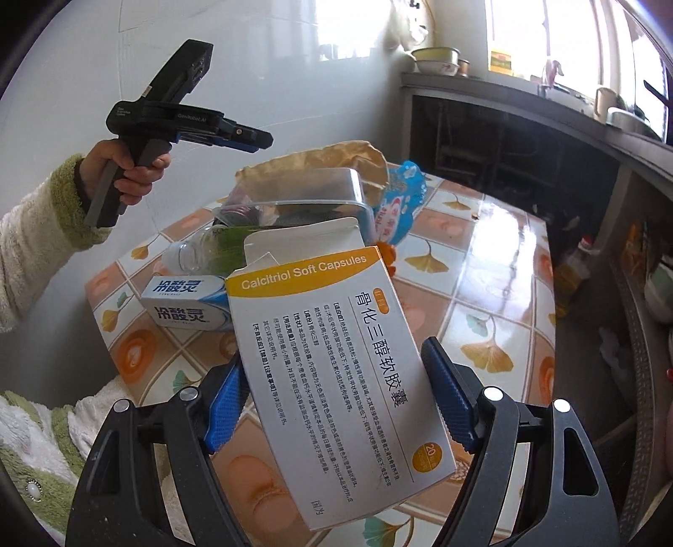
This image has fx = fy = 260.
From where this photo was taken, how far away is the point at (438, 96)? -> About 837 mm.
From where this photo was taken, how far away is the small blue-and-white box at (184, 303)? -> About 204 mm.
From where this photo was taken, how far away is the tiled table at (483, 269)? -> About 279 mm.
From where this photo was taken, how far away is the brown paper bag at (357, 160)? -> About 241 mm.
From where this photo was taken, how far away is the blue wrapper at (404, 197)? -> About 300 mm.
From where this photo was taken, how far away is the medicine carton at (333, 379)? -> About 97 mm.
